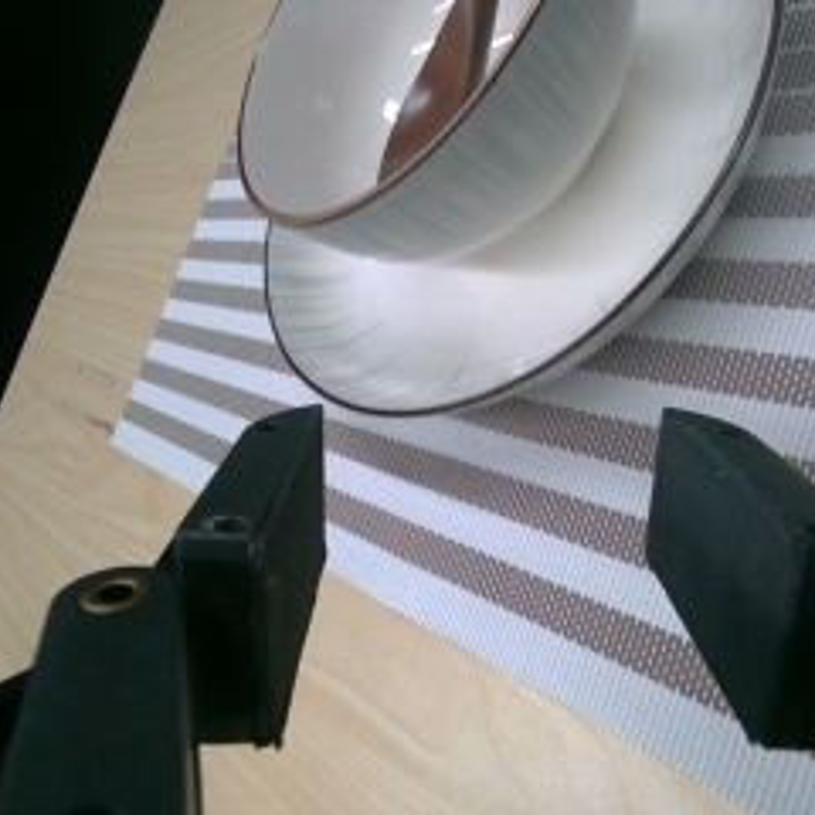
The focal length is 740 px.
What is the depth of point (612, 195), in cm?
20.3
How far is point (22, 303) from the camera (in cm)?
62.8
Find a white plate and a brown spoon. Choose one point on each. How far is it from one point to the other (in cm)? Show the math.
White plate: pixel (409, 337), depth ≈ 23.9 cm
Brown spoon: pixel (449, 76), depth ≈ 21.8 cm
Difference across the image ≈ 7.7 cm
Depth difference = 23.9 - 21.8 = 2.1 cm
Distance = sqrt(difference across the image^2 + depth difference^2) = sqrt(7.7^2 + 2.1^2) = 8.0 cm
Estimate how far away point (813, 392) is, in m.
0.160
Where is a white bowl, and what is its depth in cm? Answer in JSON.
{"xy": [344, 45], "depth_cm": 22.8}
